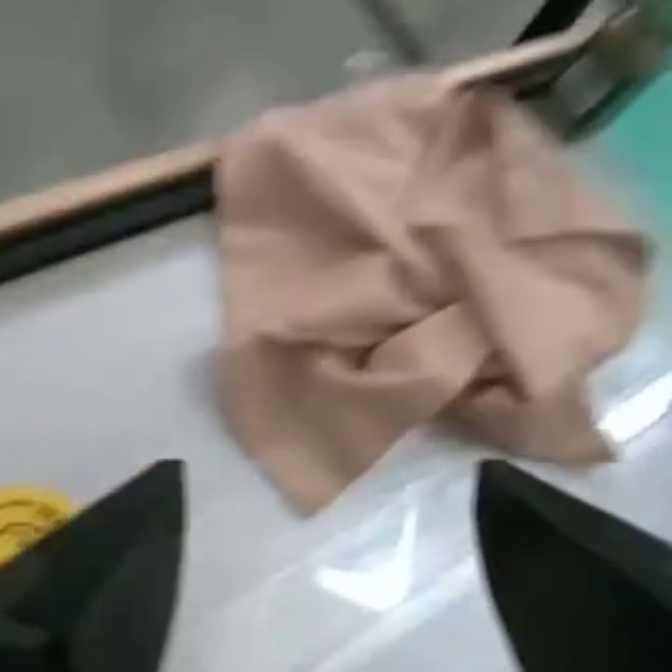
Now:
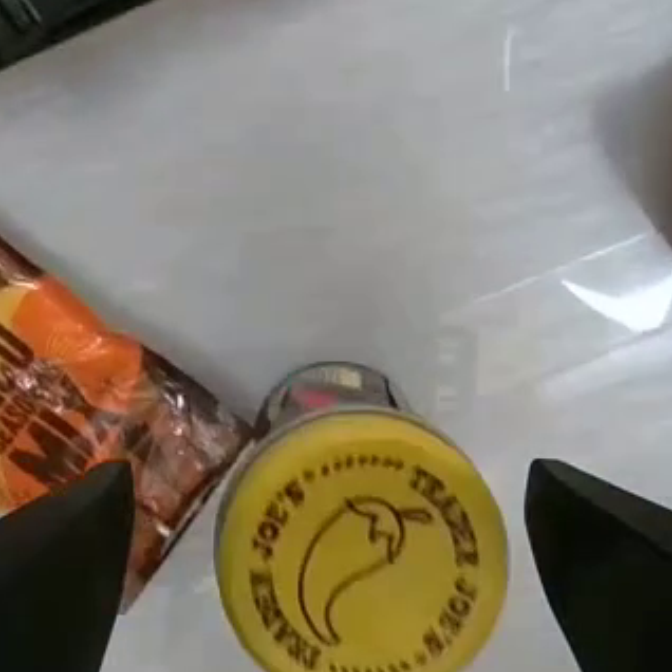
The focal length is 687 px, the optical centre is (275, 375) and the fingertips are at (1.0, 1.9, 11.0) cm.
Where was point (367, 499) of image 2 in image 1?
[15, 524]
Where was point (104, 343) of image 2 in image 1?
out of view
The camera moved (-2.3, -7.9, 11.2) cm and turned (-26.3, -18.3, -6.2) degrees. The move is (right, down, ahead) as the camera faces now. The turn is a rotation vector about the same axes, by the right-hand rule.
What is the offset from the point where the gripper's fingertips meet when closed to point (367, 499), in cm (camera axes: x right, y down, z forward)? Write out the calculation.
In image 1: (15, 524)
Lens distortion: small
Without the rotation = (15, 524) rotated by (26.3, 18.3, 6.2) degrees = (250, 185)
Parallax in y = 185 - 499 = -314 px
Pixels from centre = 185 - 375 = -190 px
Depth = (focal length * move down - pixels from centre * move ahead) / parallax = (687 * (-7.9) - (-190) * 11.2) / (-314) = (-5427.3 - (-2128)) / (-314) = -3299.3 / (-314) = 10.5 cm
Right of the camera = (x - centre x) * depth / focal length = (367 - 275) * 10.5 / 687 = 1.4 cm
Down from the camera = (y - centre y) * depth / focal length = (499 - 375) * 10.5 / 687 = 1.9 cm
From the fingertips = (right, down, depth) - fingertips = (1.4, 1.9, 10.5) - (1.0, 1.9, 11.0) = (0.4, 0.0, -0.5) cm
Would the fingertips close on that exact spot? yes
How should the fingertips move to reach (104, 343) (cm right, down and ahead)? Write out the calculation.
In image 1: out of view, so can't triangulate
Depth ≈ 20.1 cm
Right of the camera = (x - centre x) * depth / focal length = (104 - 275) * 20.1 / 687 = -5.0 cm
Down from the camera = (y - centre y) * depth / focal length = (343 - 375) * 20.1 / 687 = -0.9 cm
From the fingertips = (right, down, depth) - fingertips = (-5.0, -0.9, 20.1) - (1.0, 1.9, 11.0) = (-6.0, -2.8, 9.1) cm
Would the fingertips close on that exact spot? no
